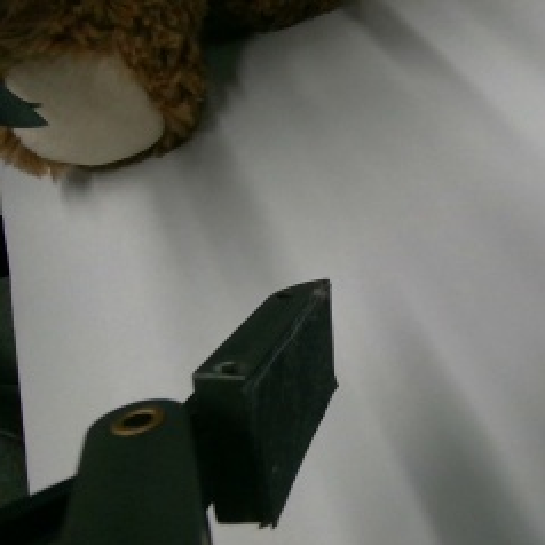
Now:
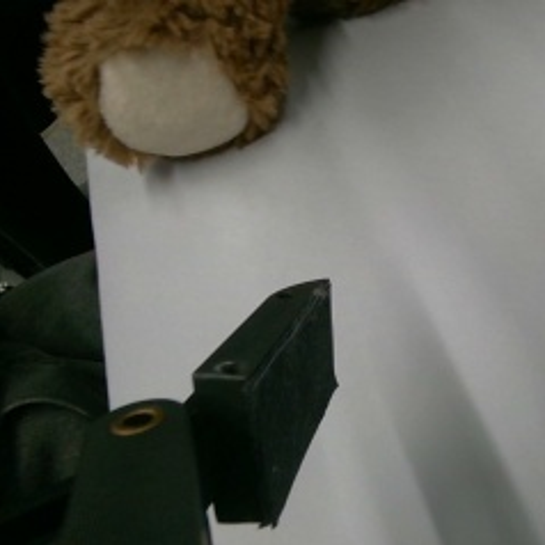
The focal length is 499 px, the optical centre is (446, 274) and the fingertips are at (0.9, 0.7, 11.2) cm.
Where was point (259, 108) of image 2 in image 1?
[175, 116]
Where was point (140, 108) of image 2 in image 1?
[50, 117]
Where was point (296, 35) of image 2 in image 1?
[212, 49]
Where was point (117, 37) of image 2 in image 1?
[20, 46]
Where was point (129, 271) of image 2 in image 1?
[46, 278]
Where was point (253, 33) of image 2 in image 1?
[163, 42]
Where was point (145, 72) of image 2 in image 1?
[52, 80]
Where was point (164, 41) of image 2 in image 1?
[70, 50]
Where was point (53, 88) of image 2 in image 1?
out of view
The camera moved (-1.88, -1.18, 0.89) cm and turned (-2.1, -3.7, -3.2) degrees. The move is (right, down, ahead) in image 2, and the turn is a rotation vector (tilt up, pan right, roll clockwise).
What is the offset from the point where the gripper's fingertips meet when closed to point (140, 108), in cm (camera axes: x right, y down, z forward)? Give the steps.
Match in image 1: (50, 117)
Lens distortion: small
Without the rotation = (50, 117) rotated by (2.1, 3.7, 3.2) degrees = (105, 84)
Disparity in x = 105 - 140 = -35 px
Pixels from centre = 105 - 446 = -341 px
Depth = (focal length * move right - pixels from centre * move ahead) / disparity = (499 * (-1.88) - (-341) * 0.89) / (-35) = (-938.12 - (-303.49)) / (-35) = -634.63 / (-35) = 18.1 cm
Right of the camera = (x - centre x) * depth / focal length = (140 - 446) * 18.1 / 499 = -11.1 cm
Down from the camera = (y - centre y) * depth / focal length = (108 - 274) * 18.1 / 499 = -6.0 cm
Offset = (right, down, depth) - fingertips = (-11.1, -6.0, 18.1) - (0.9, 0.7, 11.2) = (-12.0, -6.7, 6.9) cm
Would closing now pinch that exact spot? no
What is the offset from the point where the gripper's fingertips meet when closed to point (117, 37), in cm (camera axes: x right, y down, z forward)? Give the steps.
Match in image 1: (20, 46)
Lens distortion: small
Without the rotation = (20, 46) rotated by (2.1, 3.7, 3.2) degrees = (79, 14)
Disparity in x = 79 - 117 = -38 px
Pixels from centre = 79 - 446 = -367 px
Depth = (focal length * move right - pixels from centre * move ahead) / disparity = (499 * (-1.88) - (-367) * 0.89) / (-38) = (-938.12 - (-326.63)) / (-38) = -611.49 / (-38) = 16.1 cm
Right of the camera = (x - centre x) * depth / focal length = (117 - 446) * 16.1 / 499 = -10.6 cm
Down from the camera = (y - centre y) * depth / focal length = (37 - 274) * 16.1 / 499 = -7.6 cm
Offset = (right, down, depth) - fingertips = (-10.6, -7.6, 16.1) - (0.9, 0.7, 11.2) = (-11.5, -8.3, 4.9) cm
Would closing now pinch that exact spot? no
